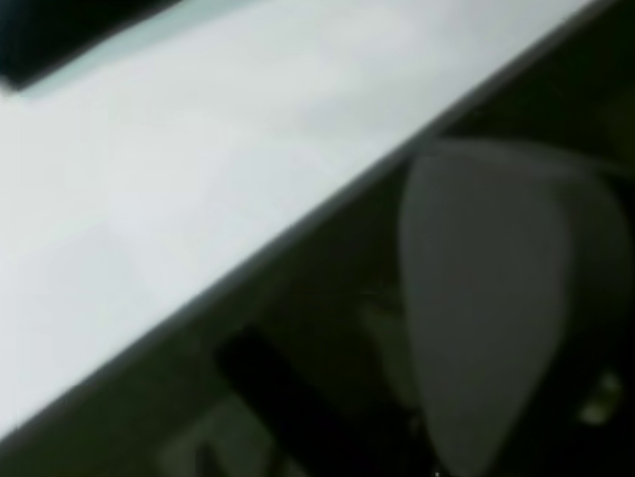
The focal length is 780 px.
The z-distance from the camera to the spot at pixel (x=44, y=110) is 0.24 meters.
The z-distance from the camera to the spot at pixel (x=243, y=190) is 0.22 meters.
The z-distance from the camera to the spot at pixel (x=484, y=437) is 0.08 meters.
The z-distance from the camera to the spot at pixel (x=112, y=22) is 0.25 meters.
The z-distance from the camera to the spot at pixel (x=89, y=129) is 0.23 meters.
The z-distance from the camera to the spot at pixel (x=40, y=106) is 0.24 meters.
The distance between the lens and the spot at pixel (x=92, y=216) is 0.22 meters.
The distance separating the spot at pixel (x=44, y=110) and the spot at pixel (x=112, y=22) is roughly 0.04 meters.
